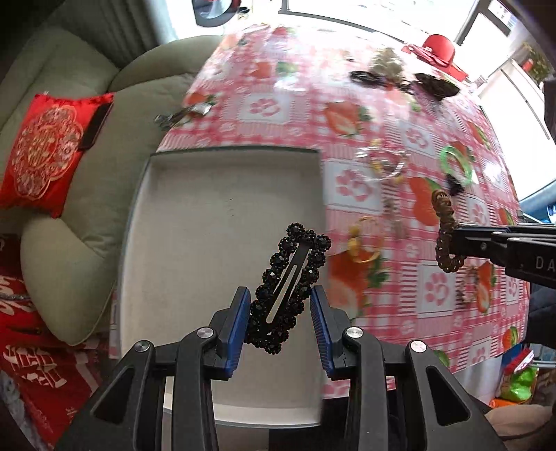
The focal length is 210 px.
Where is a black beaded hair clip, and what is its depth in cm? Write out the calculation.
Location: (263, 334)
Edges: (262, 278), (306, 298)
Size in pixels = sqrt((306 - 262)^2 + (298 - 278)^2) = 48 px
Physical size ≈ 2.9 cm
Depth = focal length * physical size / size in pixels = 210 * 2.9 / 48 = 12.7 cm
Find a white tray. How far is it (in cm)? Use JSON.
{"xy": [211, 215], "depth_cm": 23.2}
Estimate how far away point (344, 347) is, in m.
0.072
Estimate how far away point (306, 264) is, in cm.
12.7
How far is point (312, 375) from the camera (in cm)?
19.0
